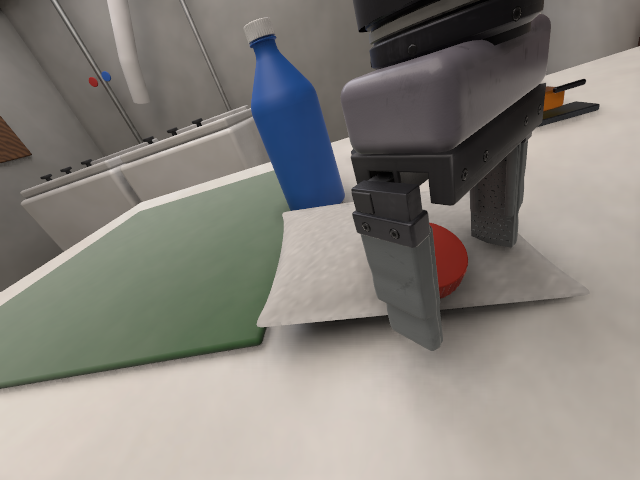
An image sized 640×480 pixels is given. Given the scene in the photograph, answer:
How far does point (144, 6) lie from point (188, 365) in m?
2.857

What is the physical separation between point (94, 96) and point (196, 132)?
180.9 centimetres

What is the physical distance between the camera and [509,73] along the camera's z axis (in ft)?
0.342

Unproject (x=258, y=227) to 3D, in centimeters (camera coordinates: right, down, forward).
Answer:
(-9.3, -1.9, 41.0)

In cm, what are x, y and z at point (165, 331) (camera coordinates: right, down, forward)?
(-14.8, 8.7, 26.0)

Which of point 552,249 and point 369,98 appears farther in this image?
point 552,249

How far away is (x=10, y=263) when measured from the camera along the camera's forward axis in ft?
5.913

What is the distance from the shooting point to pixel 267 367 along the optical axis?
0.652ft

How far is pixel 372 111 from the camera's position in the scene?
105mm

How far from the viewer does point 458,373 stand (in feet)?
0.508

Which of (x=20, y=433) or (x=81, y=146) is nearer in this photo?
(x=20, y=433)

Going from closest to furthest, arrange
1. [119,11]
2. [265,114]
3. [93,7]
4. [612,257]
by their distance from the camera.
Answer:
[612,257], [265,114], [119,11], [93,7]

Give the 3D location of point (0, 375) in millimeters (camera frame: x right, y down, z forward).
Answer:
(-333, 141, 284)

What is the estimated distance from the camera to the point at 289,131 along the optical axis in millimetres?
336

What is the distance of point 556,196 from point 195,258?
1.405 ft

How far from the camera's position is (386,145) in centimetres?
10.8

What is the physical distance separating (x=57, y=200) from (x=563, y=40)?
10.037 feet

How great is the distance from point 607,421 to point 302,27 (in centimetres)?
257.1

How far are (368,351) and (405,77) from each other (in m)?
0.160

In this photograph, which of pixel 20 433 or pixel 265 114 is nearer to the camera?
pixel 20 433

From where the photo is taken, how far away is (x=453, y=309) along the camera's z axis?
0.192 m

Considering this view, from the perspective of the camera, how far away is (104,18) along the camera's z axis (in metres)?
2.089

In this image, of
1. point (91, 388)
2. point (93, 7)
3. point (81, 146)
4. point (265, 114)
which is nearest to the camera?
point (91, 388)
